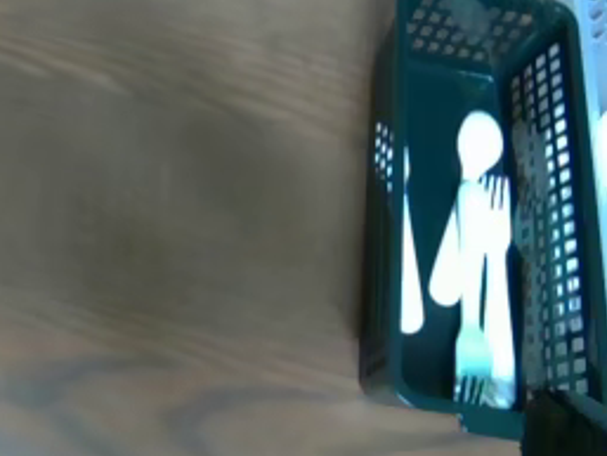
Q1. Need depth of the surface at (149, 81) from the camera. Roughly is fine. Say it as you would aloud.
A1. Twenty-two inches.

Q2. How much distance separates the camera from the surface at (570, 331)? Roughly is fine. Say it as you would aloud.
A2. Twenty inches.

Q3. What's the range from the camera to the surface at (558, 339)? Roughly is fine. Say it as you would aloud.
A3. Twenty inches.

